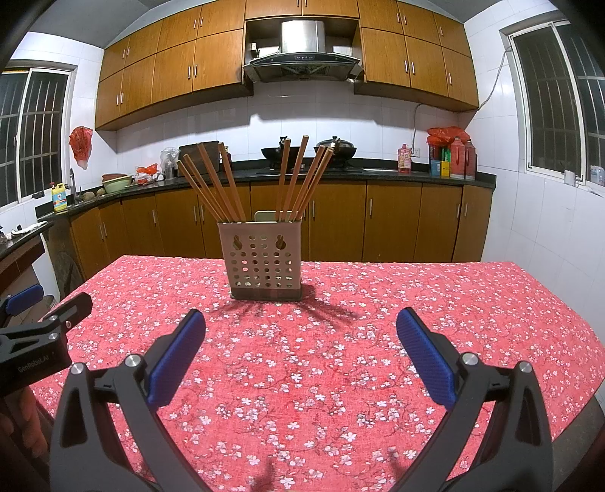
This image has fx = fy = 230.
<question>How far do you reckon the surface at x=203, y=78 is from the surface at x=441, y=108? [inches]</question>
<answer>83.3 inches.</answer>
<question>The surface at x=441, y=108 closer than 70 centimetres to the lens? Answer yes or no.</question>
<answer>No.</answer>
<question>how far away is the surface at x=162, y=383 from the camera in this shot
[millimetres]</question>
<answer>61 millimetres.</answer>
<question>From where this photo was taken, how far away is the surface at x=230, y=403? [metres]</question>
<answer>0.202 metres.</answer>
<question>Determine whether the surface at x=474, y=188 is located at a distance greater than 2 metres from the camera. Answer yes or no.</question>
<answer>No.</answer>
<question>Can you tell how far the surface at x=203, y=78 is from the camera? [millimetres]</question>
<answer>1300 millimetres.</answer>
